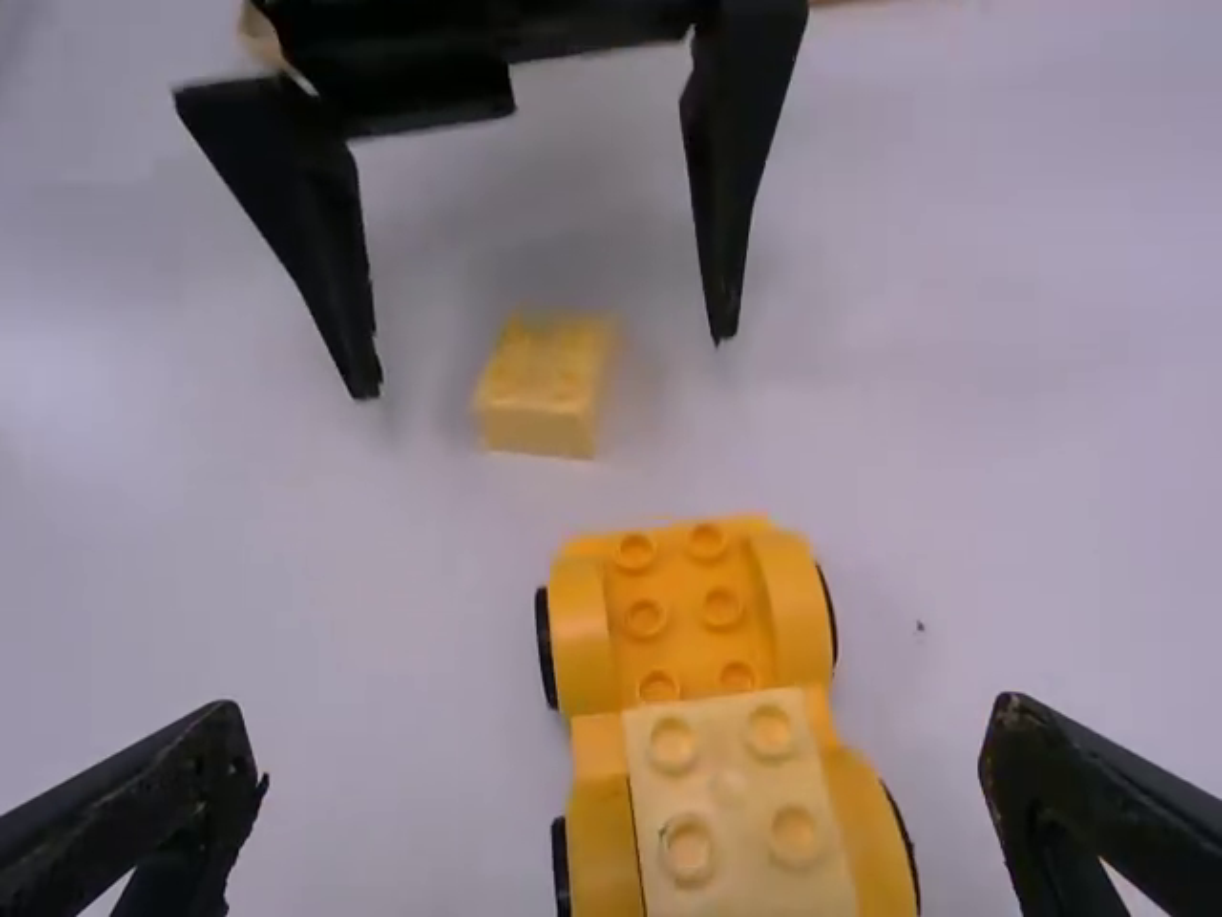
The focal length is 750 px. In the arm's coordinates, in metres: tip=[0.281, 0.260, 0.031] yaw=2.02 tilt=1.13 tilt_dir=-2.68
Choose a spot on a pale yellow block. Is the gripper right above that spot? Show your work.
Pale yellow block: pixel (743, 831)
Spot straight below the gripper: (624, 802)
Offset right in the image ≈ 0.018 m
Offset up in the image ≈ -0.005 m
Image right, in the arm's axes = (cos(yaw), sin(yaw)) = (cos(2.02), sin(2.02)) = (-0.434, 0.901)
Image up, in the arm's axes = (-sin(yaw), cos(yaw)) = (-0.901, -0.434)
Move = offset right · image right + offset up · image up = 0.018 · (-0.434, 0.901) + (-0.005) · (-0.901, -0.434) = (-0.003, 0.018) m
New position = tip + move = (0.281, 0.260) + (-0.003, 0.018) = (0.278, 0.278) m
Distance to move = √((-0.003)² + 0.018²) = 0.018 m
Lined up (within 0.02 m)? 0.018 < 0.02, so yes
